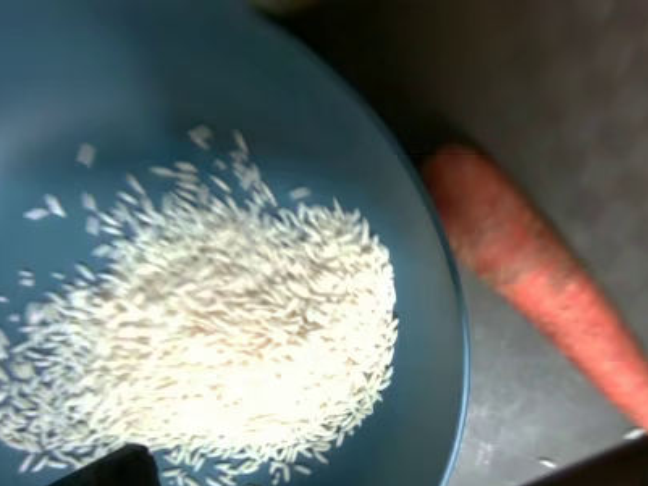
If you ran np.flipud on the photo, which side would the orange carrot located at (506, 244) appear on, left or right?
right

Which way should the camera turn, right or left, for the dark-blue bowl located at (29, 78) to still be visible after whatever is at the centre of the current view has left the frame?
left

